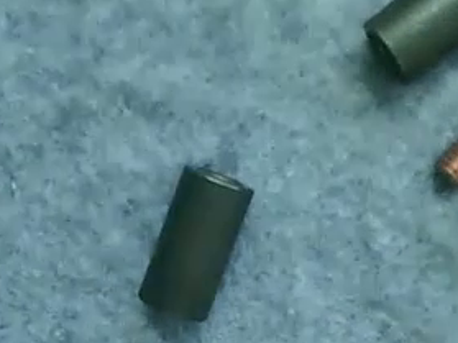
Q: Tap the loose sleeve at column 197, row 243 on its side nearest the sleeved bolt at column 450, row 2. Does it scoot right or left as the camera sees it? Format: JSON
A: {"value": "left"}
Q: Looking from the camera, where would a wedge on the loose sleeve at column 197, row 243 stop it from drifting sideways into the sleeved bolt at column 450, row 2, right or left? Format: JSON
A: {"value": "right"}
